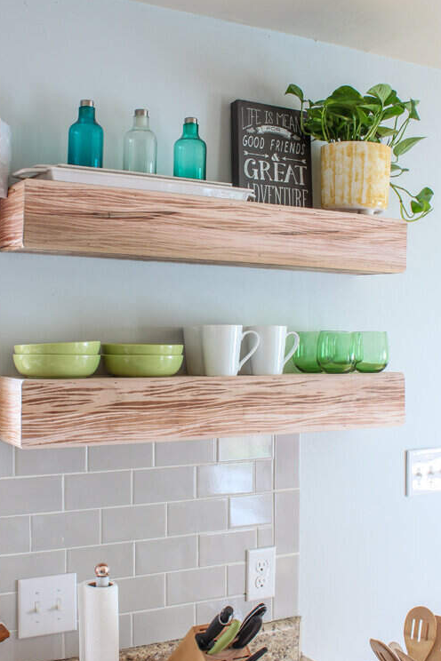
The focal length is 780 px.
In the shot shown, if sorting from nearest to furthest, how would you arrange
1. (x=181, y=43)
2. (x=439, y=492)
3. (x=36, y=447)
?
1. (x=36, y=447)
2. (x=181, y=43)
3. (x=439, y=492)

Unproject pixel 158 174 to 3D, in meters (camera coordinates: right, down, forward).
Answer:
(-0.13, -0.33, 1.66)

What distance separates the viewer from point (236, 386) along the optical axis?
1.52 meters

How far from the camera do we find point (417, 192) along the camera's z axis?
6.70 ft

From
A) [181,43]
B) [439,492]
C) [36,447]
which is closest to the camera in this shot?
[36,447]

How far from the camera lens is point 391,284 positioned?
6.55ft

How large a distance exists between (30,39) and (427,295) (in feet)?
3.81

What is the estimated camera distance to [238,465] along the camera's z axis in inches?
68.6

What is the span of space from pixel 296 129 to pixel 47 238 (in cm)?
72

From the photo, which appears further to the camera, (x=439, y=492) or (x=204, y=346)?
(x=439, y=492)

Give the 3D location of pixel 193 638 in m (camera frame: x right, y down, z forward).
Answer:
(-0.05, 0.60, 1.50)

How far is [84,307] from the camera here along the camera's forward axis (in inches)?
62.9

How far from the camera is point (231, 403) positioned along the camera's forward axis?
4.97 feet

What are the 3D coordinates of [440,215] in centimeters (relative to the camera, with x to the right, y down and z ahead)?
(59, -31, 209)

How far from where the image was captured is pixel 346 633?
1900 mm

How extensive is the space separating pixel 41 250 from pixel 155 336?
362 mm

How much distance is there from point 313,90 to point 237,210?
0.52 metres

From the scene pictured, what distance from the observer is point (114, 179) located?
4.78 ft

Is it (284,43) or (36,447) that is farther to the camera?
(284,43)

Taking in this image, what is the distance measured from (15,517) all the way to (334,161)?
101 cm

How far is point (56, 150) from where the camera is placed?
1582mm

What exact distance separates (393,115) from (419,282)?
0.48 meters

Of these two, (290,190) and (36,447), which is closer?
(36,447)
